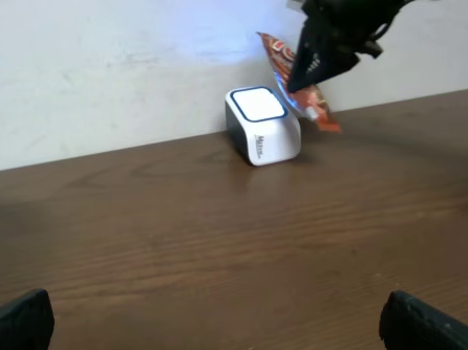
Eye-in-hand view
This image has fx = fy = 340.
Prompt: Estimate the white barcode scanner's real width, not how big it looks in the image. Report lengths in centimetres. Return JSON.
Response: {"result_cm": 10.5}

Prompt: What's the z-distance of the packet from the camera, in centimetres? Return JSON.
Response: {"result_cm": 44.6}

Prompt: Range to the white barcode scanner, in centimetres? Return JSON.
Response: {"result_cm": 49.5}

